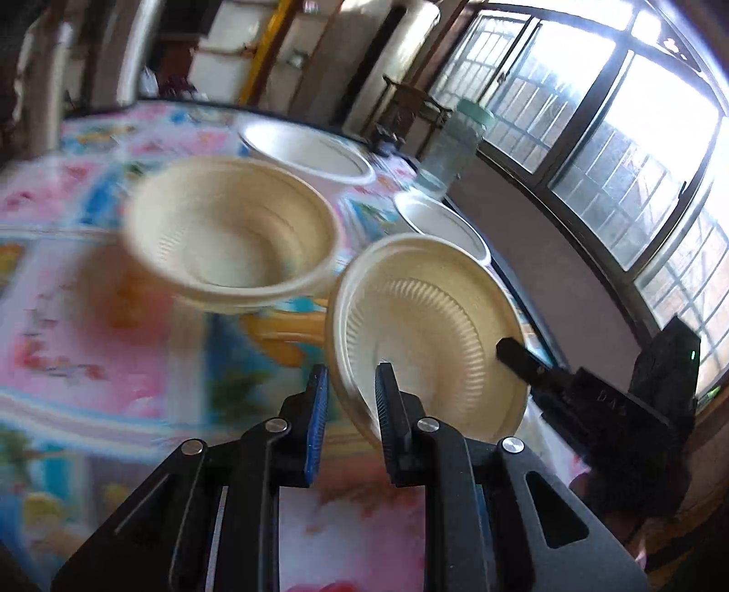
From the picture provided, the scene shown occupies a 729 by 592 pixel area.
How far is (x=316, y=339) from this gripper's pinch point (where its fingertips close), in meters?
0.060

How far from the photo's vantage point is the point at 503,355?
0.545 feet

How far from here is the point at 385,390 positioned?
98 mm

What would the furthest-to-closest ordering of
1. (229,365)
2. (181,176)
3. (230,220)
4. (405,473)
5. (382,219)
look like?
(382,219) > (230,220) > (181,176) > (229,365) > (405,473)

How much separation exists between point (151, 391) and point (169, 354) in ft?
0.082

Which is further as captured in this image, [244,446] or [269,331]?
[269,331]

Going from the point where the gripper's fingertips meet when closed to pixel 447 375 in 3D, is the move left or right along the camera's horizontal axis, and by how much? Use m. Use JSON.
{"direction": "right", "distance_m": 0.068}

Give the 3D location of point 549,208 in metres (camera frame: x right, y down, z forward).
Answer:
(0.882, -0.398, 0.966)

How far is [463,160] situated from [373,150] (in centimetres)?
22.2

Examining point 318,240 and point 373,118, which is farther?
point 373,118

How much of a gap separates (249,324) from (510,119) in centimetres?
182.4

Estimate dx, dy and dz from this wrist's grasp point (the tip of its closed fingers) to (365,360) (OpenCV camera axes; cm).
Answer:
(0.9, 0.2, 3.5)

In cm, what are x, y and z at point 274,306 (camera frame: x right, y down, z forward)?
(-5.2, 0.6, 18.7)

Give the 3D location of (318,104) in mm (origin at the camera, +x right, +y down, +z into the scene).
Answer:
(-259, -1562, 1866)

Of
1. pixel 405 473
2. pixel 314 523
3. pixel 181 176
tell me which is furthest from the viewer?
pixel 181 176

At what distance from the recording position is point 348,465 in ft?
0.447

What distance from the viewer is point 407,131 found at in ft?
4.809

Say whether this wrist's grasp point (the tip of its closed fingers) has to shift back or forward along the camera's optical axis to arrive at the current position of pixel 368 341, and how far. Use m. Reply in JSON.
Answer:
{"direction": "forward", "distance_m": 0.042}

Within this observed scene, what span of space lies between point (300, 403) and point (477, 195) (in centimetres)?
148.7

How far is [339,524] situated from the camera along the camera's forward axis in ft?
0.360

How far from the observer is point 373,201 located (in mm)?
380

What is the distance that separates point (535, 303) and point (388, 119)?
4.409 feet

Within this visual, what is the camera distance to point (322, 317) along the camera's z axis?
0.200 metres

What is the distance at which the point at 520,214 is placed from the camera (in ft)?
3.489

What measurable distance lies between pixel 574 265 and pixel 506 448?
1.154 m

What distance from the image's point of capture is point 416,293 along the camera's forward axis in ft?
0.631
